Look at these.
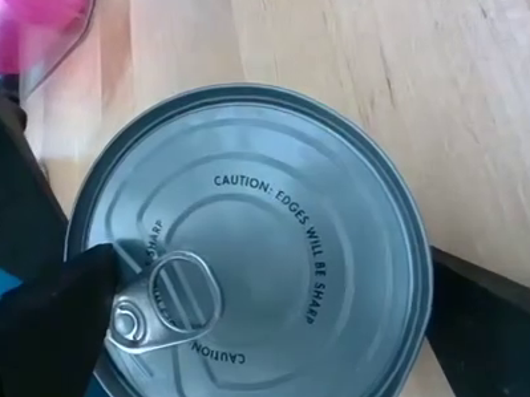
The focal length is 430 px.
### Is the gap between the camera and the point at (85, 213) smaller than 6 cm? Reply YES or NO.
NO

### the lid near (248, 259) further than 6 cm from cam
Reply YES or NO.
YES

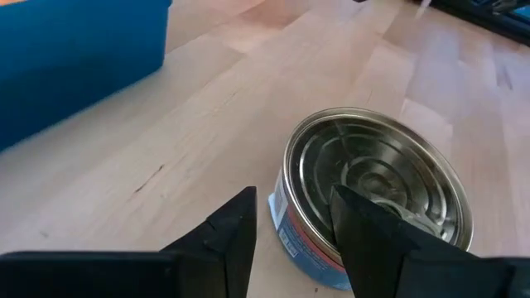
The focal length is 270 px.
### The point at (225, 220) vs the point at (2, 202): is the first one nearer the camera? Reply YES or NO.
YES

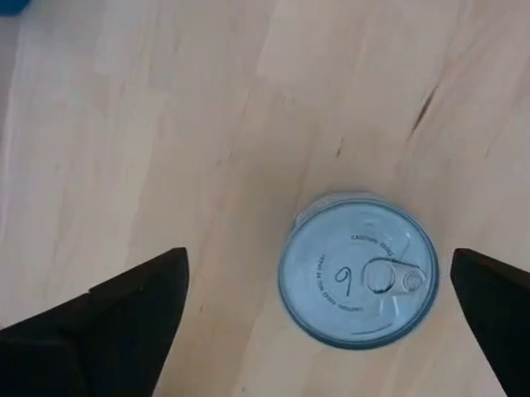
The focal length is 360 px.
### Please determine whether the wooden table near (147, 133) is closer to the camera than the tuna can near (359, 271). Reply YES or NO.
NO

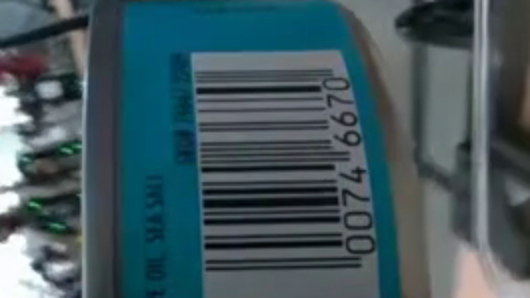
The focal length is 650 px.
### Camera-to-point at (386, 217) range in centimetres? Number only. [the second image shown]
7.7

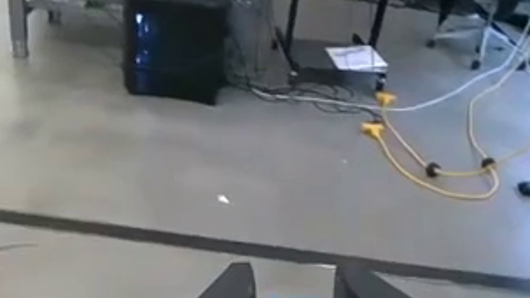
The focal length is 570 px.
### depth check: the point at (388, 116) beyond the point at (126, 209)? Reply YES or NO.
YES

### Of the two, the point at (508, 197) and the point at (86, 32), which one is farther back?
point at (86, 32)

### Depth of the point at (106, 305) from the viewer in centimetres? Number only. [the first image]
9.5

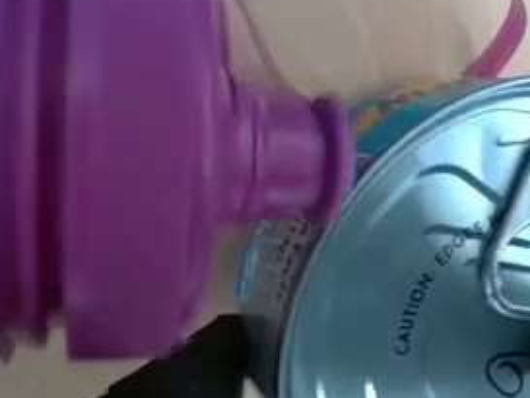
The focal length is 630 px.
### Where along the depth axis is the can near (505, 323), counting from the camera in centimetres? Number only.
9.4

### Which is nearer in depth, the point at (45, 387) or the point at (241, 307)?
point at (241, 307)

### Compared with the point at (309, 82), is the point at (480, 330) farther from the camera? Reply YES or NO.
NO

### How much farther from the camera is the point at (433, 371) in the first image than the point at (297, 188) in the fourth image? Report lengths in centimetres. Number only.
3.4

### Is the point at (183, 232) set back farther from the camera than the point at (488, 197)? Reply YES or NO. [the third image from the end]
NO

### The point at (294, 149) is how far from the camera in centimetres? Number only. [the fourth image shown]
7.3

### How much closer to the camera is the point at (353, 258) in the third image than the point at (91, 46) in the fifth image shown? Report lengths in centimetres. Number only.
307.3

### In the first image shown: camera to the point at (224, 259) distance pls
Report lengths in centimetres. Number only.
9.5

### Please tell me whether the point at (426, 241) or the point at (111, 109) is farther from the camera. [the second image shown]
point at (111, 109)

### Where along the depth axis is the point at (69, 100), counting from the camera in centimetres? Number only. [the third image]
21.9

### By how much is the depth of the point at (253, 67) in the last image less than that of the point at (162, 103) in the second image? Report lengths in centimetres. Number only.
8.5

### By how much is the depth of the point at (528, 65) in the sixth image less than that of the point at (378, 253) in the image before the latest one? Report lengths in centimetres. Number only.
188.6

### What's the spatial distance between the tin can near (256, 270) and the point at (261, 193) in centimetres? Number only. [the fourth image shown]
0.8

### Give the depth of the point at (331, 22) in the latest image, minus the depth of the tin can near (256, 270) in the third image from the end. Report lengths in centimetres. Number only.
7.0

